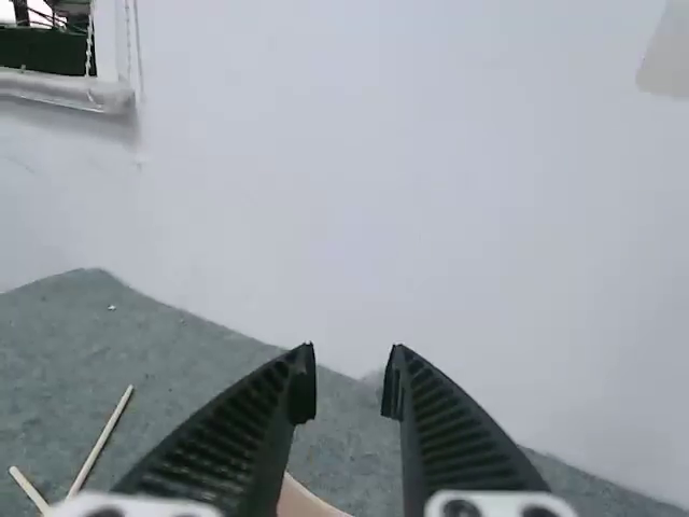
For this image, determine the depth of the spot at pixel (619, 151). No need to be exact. The spot at pixel (619, 151) sits about 40 centimeters away.
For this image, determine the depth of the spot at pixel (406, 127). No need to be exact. The spot at pixel (406, 127) sits about 46 centimeters away.
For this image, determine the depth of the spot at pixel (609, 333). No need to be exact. The spot at pixel (609, 333) sits about 45 centimeters away.
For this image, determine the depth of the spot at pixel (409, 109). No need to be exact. The spot at pixel (409, 109) sits about 46 centimeters away.
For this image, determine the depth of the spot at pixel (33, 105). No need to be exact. The spot at pixel (33, 105) sits about 64 centimeters away.
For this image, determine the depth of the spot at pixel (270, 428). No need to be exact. The spot at pixel (270, 428) sits about 10 centimeters away.
